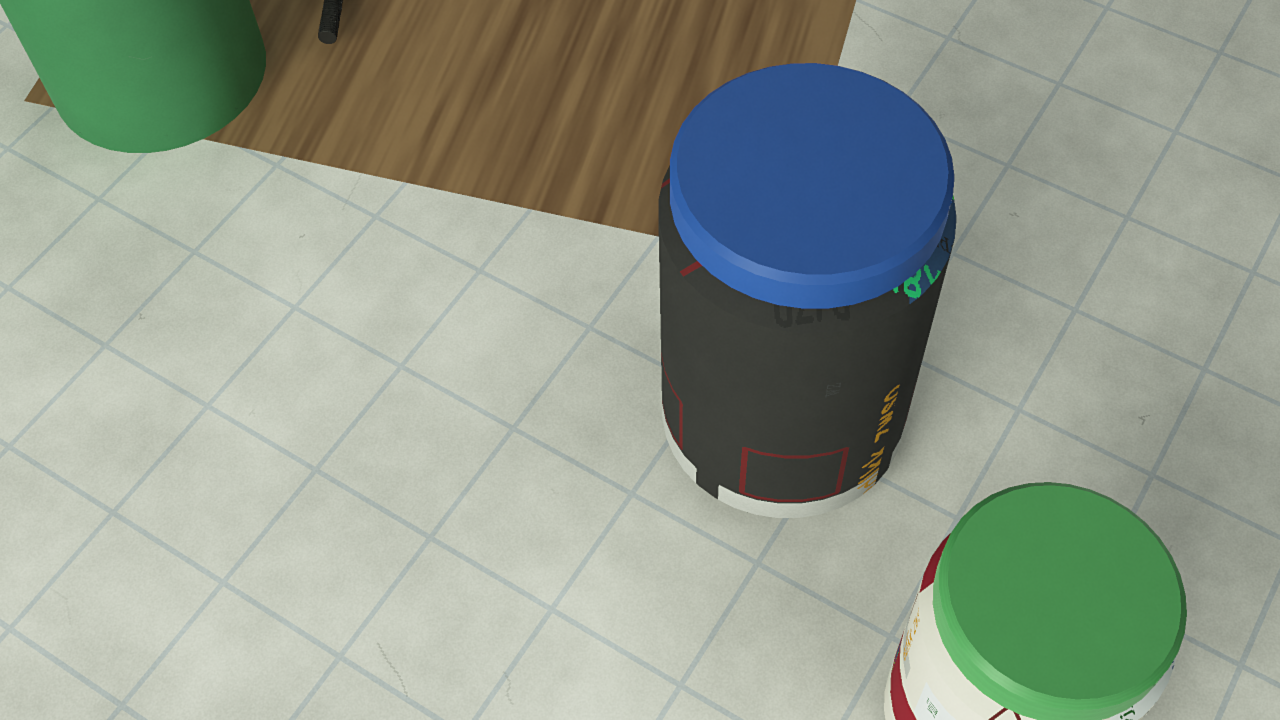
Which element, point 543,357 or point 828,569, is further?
point 543,357

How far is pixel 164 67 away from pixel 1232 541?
42.1cm

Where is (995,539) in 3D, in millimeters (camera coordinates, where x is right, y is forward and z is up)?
(92, 384, -47)

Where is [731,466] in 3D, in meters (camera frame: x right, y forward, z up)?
(0.029, 0.476, -0.034)

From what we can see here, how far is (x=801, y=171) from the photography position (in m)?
0.403

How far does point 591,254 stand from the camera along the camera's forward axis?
56.4cm

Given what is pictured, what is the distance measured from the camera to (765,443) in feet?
1.493

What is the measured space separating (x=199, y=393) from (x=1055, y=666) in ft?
1.045

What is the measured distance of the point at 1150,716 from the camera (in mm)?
465

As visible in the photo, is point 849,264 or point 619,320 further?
point 619,320

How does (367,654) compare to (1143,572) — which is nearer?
(1143,572)

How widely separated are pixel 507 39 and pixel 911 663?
33.3 centimetres

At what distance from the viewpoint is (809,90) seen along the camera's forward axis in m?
0.419

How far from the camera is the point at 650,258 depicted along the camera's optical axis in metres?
0.562

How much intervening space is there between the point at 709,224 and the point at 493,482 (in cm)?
15.8

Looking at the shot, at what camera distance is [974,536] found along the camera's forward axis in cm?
38.5

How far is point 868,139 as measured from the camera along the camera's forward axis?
0.409 m
